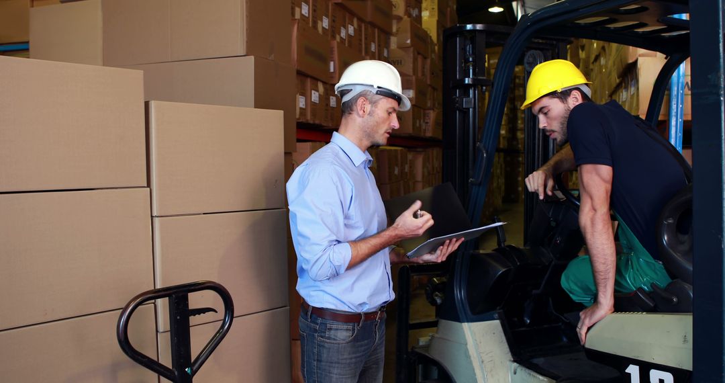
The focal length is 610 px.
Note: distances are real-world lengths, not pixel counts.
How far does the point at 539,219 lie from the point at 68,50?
8.76ft

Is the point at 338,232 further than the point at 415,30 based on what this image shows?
No

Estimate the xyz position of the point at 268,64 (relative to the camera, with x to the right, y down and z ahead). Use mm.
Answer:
(-480, -644, 3109)

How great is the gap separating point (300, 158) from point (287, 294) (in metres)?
1.31

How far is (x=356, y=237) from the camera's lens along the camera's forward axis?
2.12m

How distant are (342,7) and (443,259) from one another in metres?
2.88

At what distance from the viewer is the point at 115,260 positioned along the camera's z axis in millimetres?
2125

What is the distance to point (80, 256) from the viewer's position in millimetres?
2027

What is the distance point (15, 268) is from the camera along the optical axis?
6.16ft

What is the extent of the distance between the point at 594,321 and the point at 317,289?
37.4 inches

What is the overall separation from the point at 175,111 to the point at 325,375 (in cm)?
113

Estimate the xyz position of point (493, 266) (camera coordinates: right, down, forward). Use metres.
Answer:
(0.54, 0.31, 2.53)

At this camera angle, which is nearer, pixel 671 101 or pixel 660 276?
pixel 660 276

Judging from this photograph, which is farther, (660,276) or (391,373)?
(391,373)

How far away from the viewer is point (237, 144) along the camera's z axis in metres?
2.53

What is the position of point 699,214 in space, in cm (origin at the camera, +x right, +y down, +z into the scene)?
(84, 6, 153)

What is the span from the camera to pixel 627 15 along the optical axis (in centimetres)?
215

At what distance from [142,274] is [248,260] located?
477mm

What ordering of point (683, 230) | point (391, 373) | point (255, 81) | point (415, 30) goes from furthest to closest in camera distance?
point (415, 30), point (391, 373), point (255, 81), point (683, 230)

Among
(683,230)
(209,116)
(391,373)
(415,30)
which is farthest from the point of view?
(415,30)

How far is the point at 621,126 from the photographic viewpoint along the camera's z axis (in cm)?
204

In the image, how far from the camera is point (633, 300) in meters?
2.08

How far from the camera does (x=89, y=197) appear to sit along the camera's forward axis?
2.05 m
